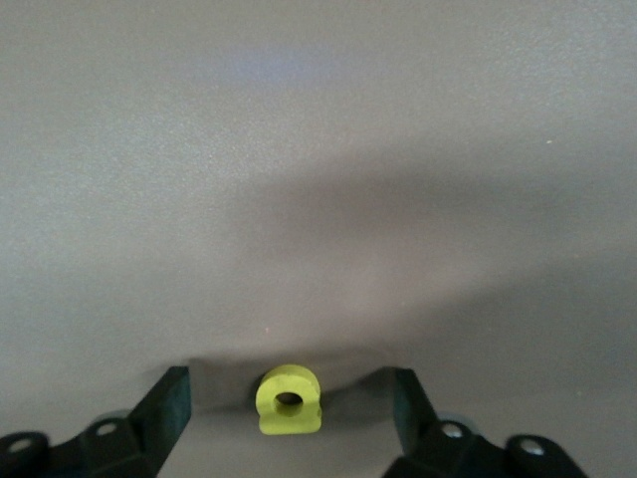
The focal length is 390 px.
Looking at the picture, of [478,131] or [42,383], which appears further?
[42,383]

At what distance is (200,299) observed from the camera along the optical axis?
0.150 m

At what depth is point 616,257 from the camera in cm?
14.2

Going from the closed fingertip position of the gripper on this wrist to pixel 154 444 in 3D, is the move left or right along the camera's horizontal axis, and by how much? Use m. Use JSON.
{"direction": "left", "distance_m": 0.041}

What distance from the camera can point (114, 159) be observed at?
5.61 inches

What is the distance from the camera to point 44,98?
0.140 meters

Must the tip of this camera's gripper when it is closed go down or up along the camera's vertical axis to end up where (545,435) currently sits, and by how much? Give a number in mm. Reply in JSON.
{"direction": "down", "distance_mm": 19}

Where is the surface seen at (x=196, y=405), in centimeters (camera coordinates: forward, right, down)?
(15.7, -5.1, 6.8)

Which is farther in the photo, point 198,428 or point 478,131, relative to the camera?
point 198,428

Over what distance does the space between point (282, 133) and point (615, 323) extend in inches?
5.72

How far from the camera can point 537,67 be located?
0.133m

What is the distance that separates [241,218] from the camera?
0.474 ft

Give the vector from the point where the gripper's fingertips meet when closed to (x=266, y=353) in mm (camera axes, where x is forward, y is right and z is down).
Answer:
(-11, -11, -15)

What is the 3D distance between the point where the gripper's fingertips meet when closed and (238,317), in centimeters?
3.9

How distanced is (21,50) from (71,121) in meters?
0.029

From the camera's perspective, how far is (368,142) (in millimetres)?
139

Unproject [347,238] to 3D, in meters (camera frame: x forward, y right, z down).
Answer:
(0.144, 0.010, -0.001)

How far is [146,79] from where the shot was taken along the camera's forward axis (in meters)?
0.138

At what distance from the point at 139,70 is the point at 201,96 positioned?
2.4 cm

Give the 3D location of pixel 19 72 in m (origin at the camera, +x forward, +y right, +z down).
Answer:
(0.139, -0.109, -0.061)

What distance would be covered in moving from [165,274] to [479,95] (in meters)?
0.133

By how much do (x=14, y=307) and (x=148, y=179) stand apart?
0.077 metres

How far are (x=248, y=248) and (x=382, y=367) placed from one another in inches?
2.78

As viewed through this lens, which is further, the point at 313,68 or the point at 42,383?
the point at 42,383

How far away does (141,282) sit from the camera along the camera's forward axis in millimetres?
150
